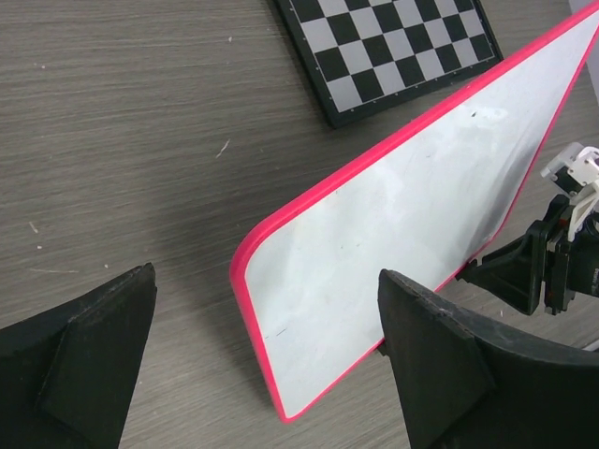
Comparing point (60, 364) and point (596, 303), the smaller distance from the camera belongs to point (60, 364).
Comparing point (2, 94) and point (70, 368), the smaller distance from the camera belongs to point (70, 368).
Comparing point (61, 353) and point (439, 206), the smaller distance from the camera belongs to point (61, 353).
